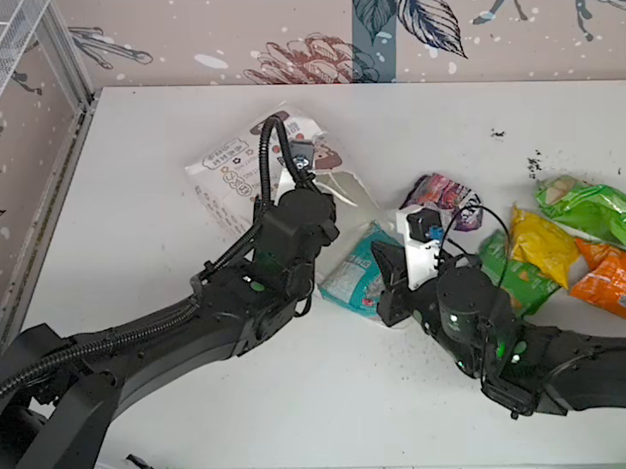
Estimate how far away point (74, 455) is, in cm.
42.7
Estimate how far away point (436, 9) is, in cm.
115.3
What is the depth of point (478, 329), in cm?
62.3
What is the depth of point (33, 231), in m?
1.088
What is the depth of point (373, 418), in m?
0.851
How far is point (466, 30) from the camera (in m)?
1.175
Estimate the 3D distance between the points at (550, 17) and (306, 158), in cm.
64.8
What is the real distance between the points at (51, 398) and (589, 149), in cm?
95.3
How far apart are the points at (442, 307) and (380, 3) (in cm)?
66.2
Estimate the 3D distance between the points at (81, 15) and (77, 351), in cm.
81.3
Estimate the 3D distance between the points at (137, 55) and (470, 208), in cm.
69.5
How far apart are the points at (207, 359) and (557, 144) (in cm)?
79.7
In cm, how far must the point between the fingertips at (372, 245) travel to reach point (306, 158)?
16.3
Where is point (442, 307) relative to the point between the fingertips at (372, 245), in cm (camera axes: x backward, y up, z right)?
19.1, -3.0, 6.3
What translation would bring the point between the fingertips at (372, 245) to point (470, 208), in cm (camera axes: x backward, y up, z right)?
-18.0, 2.9, 16.3
